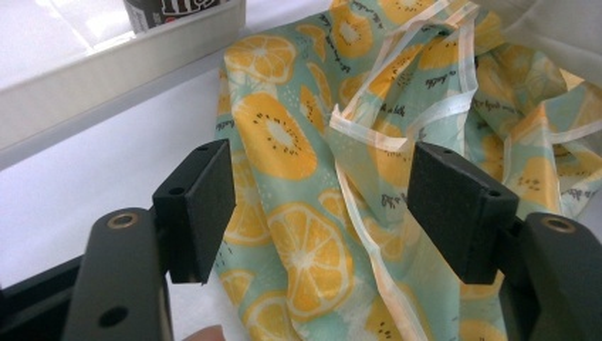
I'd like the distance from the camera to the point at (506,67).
Around 24.3 centimetres.
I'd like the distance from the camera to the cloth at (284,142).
Around 14.9 centimetres.
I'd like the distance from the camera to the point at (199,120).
Around 20.4 centimetres.
